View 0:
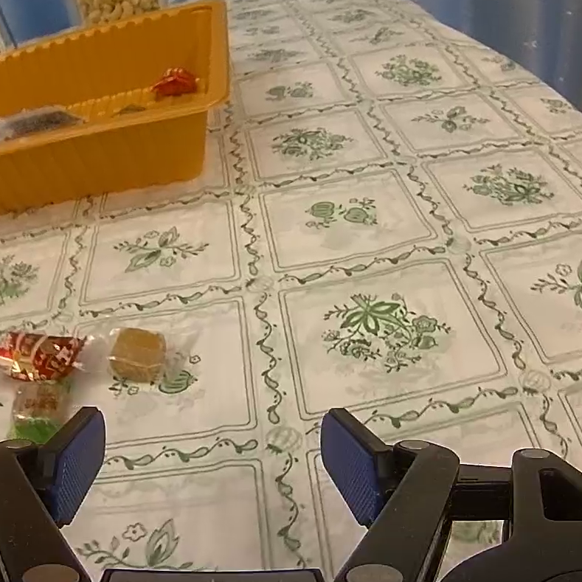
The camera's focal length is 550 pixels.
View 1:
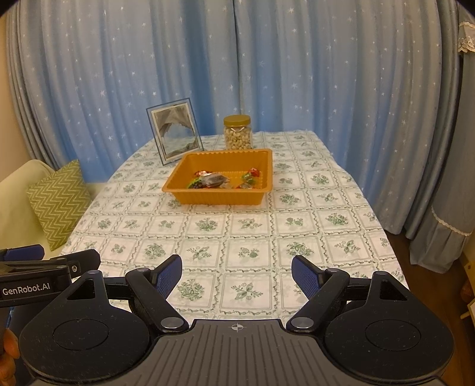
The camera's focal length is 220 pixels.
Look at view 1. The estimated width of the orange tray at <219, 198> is 274 mm.
